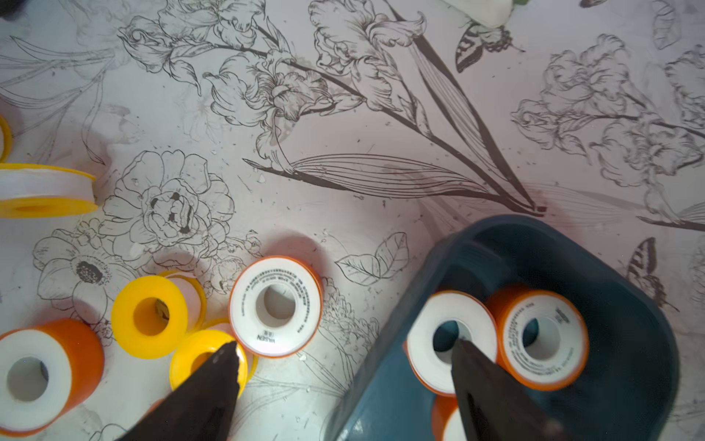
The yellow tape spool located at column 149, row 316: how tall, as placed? Its top is 2.4 cm up.
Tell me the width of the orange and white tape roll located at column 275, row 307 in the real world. It measures about 6.9 cm.
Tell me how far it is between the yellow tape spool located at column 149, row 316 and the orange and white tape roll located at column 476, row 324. About 25.5 cm apart.
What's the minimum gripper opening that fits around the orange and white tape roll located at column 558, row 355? That'd be about 6.9 cm.
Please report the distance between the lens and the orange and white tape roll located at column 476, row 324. I'd estimate 18.6 cm.
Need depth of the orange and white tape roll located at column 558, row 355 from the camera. That's 18.9 cm.
